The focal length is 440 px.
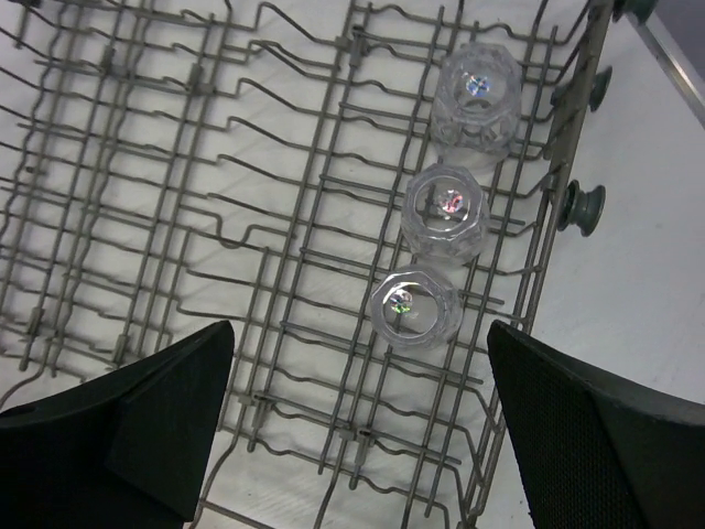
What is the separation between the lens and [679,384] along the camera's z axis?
292 mm

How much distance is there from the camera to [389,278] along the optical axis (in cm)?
24.9

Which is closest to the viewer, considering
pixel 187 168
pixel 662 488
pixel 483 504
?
pixel 662 488

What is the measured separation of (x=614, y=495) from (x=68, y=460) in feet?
0.307

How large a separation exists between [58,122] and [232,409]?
0.293 meters

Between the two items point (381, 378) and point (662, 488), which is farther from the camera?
point (381, 378)

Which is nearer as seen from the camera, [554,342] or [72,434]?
[72,434]

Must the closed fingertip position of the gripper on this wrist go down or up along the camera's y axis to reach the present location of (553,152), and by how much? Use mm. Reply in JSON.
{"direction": "up", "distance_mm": 88}

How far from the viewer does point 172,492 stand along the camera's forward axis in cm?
10.6

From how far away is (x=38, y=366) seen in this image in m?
0.370

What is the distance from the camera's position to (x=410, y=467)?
0.316m

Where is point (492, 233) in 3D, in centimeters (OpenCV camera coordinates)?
(9.6, -2.8, 31.5)

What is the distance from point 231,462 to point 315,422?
7.8 centimetres

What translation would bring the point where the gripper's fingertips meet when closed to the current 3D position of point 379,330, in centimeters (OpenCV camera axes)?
(1.2, 1.6, 10.0)

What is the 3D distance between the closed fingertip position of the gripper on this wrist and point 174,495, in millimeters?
73

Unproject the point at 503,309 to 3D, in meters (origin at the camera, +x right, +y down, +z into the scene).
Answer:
(0.102, 0.027, 0.311)

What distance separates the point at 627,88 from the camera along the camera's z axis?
12.14 inches

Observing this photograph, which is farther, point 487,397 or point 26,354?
point 26,354

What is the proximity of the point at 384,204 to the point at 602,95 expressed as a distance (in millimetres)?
159

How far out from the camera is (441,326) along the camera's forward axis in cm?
24.5

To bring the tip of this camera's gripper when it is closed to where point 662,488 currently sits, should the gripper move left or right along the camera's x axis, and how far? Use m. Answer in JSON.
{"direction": "right", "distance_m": 0.047}

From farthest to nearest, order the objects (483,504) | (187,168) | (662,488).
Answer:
1. (187,168)
2. (483,504)
3. (662,488)

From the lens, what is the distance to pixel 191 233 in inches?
13.92

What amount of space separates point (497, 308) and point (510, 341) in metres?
0.187

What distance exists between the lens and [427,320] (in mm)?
245

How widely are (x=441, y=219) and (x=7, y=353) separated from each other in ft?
1.281

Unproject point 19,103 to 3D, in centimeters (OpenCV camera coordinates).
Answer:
(-31.0, -15.3, 38.9)
